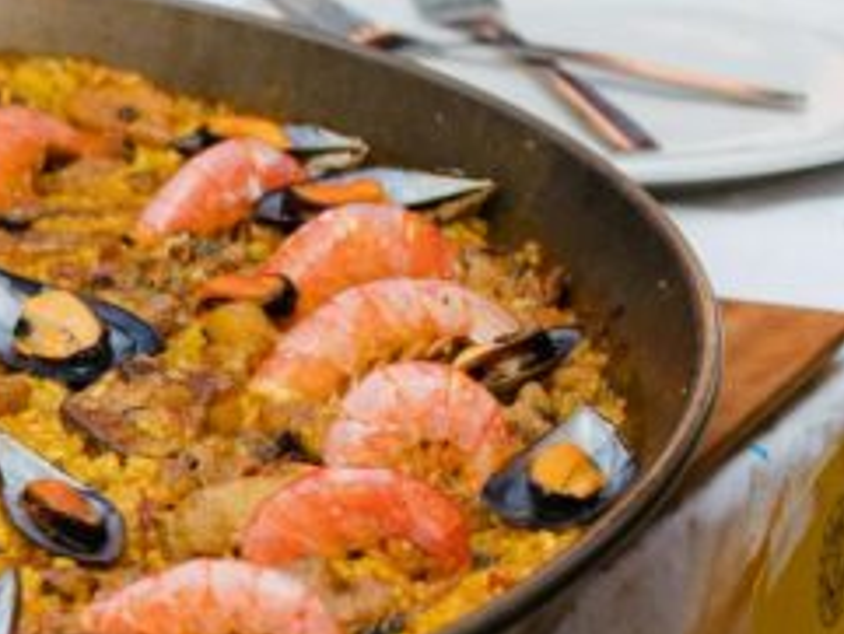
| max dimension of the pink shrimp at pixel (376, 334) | 6 cm. |
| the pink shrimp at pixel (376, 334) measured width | 2 cm. |
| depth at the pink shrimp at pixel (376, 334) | 142 cm. |
